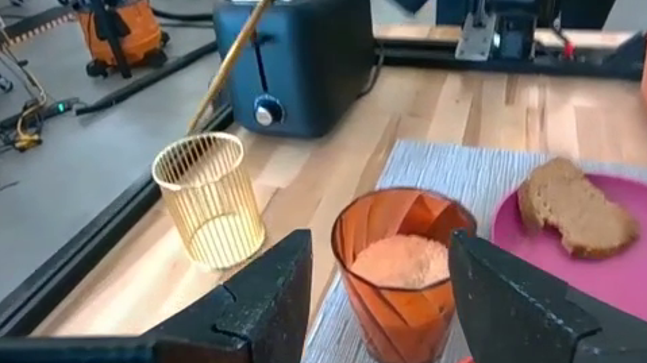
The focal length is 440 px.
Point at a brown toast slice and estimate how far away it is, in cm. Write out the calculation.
Position in the image: (563, 203)
Edge pixels: (530, 177), (614, 254)
Size in the image = sqrt((614 - 530)^2 + (254 - 177)^2) = 114 px
Actual size: about 9.5 cm
Distance = focal length * actual size / size in the image = 440 * 9.5 / 114 = 36.7 cm
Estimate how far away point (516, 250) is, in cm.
38.5
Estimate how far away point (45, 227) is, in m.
1.739
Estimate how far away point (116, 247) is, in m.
0.443
